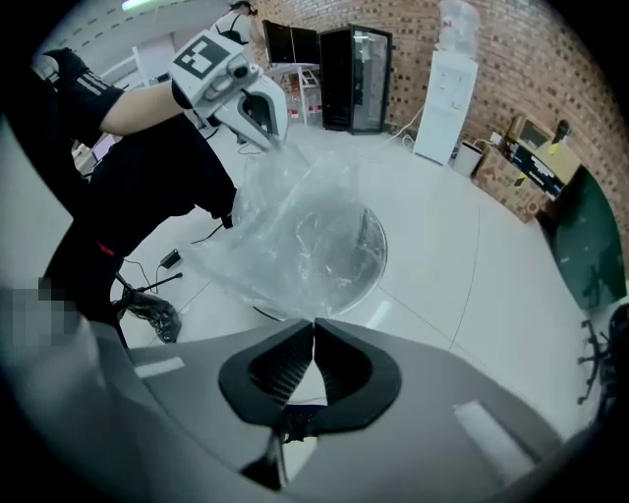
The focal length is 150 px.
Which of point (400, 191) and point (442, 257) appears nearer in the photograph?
point (442, 257)

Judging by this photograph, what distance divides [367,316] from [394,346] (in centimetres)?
40.5

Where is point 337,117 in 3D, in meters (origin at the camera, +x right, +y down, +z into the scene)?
(0.229, -1.335, 1.237)

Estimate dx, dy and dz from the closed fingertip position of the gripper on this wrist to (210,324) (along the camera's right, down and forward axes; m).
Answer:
(-0.368, 0.229, 0.323)

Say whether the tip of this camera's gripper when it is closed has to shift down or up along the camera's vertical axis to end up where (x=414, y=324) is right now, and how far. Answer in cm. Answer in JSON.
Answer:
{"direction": "down", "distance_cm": 19.0}

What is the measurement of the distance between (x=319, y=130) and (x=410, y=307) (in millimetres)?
1831

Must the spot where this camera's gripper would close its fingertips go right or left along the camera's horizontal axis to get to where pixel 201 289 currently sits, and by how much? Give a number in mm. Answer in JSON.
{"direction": "left", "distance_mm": 458}

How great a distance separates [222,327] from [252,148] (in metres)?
1.54

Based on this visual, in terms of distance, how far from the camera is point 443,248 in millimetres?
506

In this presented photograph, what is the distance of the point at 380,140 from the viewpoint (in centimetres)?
114.6

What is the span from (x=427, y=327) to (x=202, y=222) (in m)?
1.12

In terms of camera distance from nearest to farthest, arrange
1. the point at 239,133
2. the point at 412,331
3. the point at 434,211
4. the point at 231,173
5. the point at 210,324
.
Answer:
1. the point at 239,133
2. the point at 412,331
3. the point at 210,324
4. the point at 434,211
5. the point at 231,173

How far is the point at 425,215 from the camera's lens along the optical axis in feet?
1.99

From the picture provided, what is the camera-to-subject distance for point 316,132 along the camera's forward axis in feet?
4.53

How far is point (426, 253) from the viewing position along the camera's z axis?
50.2 centimetres

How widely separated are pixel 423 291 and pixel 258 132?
59.8cm

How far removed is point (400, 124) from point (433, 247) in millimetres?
1453

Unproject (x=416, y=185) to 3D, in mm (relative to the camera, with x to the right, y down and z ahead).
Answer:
(596, -362, 741)

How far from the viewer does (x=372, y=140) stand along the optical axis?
114.6cm

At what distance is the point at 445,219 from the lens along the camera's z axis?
0.58 m

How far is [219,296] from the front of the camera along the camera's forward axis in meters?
0.49

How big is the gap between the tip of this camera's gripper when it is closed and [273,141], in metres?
0.20

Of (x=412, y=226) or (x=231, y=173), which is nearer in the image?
(x=412, y=226)

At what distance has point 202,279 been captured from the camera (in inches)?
20.90

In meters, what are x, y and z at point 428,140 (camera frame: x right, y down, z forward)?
(0.873, -0.811, 0.824)

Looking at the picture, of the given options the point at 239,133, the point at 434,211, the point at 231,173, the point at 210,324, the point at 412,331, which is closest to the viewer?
the point at 239,133

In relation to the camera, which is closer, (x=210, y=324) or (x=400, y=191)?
(x=210, y=324)
